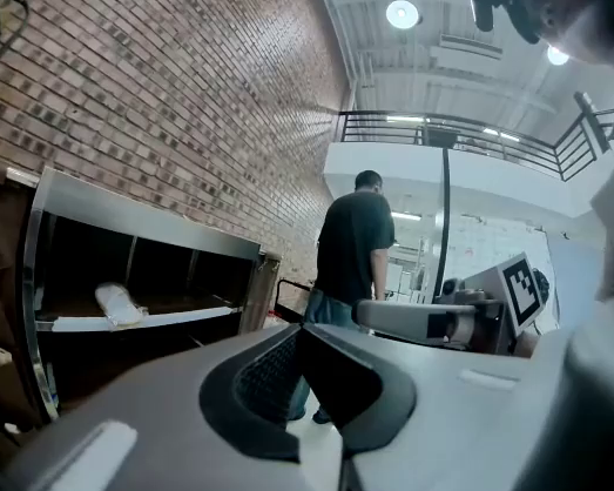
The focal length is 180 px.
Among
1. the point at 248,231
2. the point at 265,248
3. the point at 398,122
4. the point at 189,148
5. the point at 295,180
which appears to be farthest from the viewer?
the point at 398,122

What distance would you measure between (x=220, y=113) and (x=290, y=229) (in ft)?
4.677

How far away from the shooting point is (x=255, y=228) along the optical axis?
1.503 metres

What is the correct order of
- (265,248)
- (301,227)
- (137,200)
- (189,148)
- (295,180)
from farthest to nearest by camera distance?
(301,227)
(295,180)
(265,248)
(189,148)
(137,200)

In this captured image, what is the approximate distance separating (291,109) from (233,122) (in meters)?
0.913

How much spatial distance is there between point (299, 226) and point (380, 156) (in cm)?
159.8

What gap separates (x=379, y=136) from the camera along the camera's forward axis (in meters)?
2.845

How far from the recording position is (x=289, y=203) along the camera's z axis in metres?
1.965

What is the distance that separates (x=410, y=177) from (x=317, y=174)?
1.325m

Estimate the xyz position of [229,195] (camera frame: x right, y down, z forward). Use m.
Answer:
(-0.550, -0.357, 1.163)

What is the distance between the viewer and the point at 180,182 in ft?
2.649

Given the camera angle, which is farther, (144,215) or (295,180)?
(295,180)

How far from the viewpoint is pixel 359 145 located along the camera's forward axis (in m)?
2.552

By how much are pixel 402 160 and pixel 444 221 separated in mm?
1983

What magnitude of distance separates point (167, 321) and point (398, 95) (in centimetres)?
595.2

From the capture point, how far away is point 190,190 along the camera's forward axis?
0.881 metres

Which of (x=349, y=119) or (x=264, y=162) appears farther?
(x=349, y=119)

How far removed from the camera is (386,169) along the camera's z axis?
7.535 feet

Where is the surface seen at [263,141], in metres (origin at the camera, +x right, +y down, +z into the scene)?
(-0.364, -0.892, 1.351)

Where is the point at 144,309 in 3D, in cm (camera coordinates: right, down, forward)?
(-42.3, 17.3, 34.8)

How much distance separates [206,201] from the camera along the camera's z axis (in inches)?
39.24

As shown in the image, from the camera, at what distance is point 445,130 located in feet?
7.363

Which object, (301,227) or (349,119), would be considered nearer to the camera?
(301,227)
